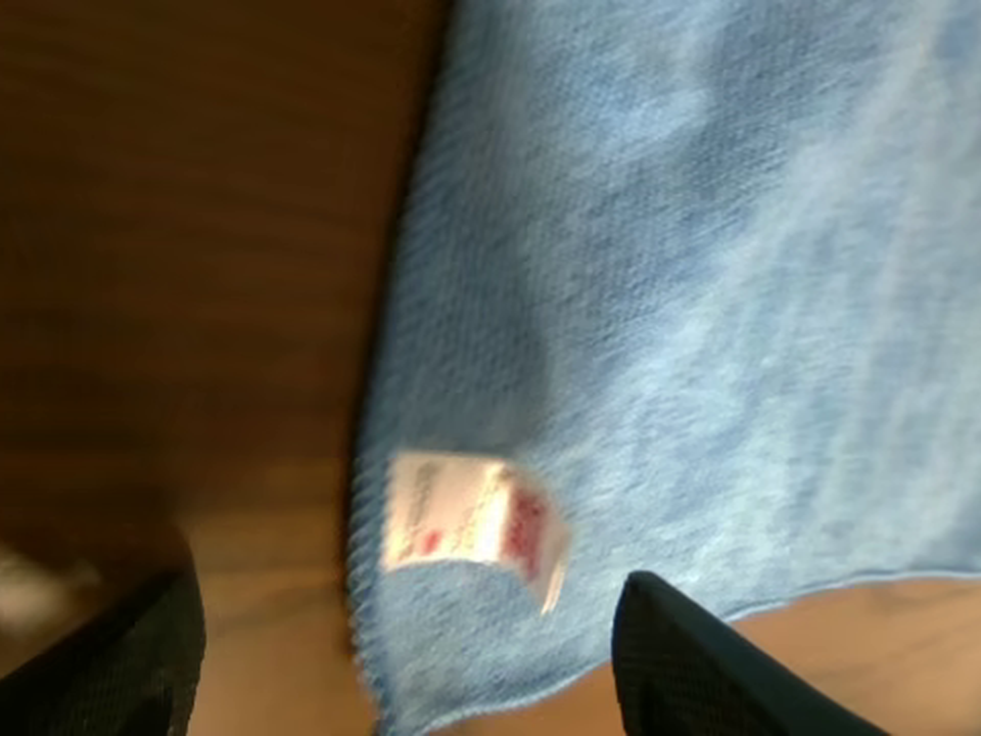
Camera view: the blue cloth at <716, 319> left or right of the gripper?
[A] right
[B] left
[A]
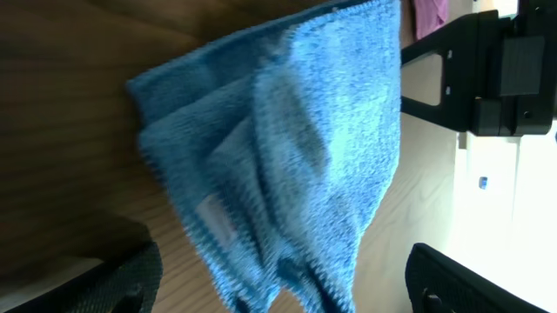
Camera view: the purple cloth at <426, 22> left or right of the gripper?
[A] left
[B] right
[B]
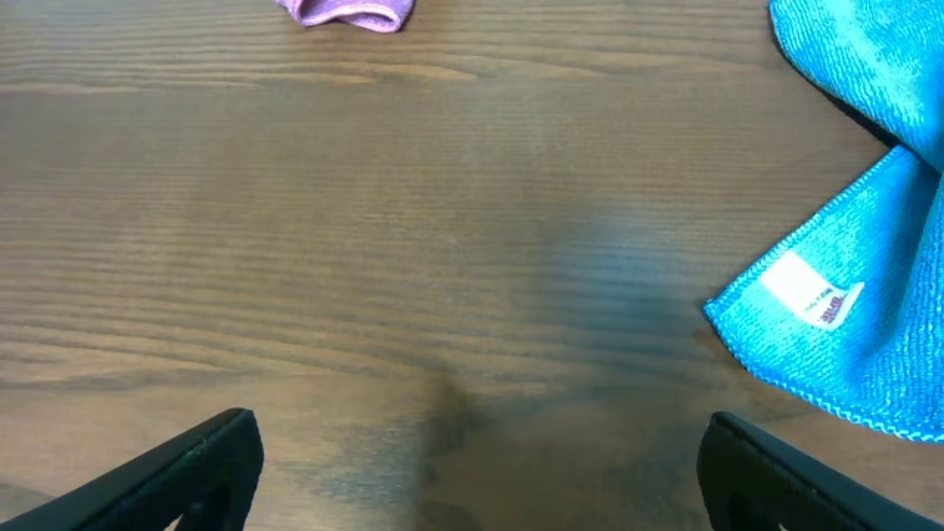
Camera view: the blue cloth at <847, 348> left or right of the gripper?
[A] right
[B] left
[A]
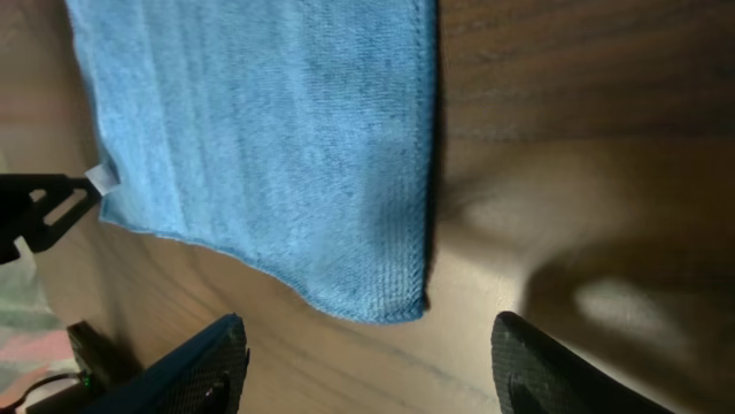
Camera view: the blue cloth at <261, 97> left or right of the gripper?
[A] left
[B] right
[A]
